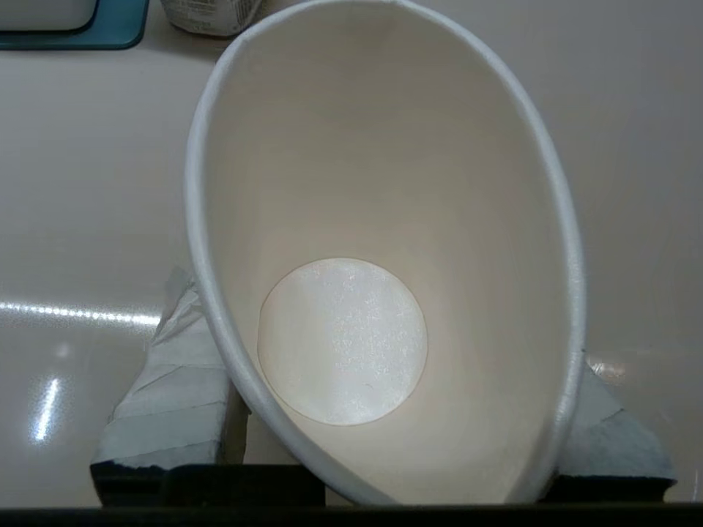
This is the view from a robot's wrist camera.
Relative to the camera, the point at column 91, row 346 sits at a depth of 17.3 cm.
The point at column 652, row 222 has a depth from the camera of 20.8 cm.
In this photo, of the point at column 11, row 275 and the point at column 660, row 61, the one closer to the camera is the point at column 11, row 275.
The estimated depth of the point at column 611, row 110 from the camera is 22.9 cm.
